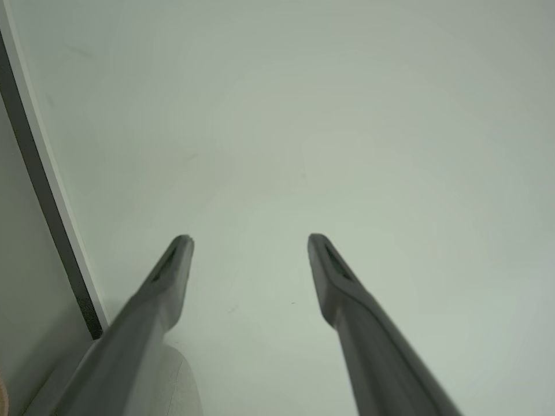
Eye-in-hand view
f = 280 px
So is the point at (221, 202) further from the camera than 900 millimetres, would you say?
No
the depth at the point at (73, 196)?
596 millimetres
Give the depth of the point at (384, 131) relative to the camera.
600 millimetres
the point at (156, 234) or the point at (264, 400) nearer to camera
The point at (156, 234)
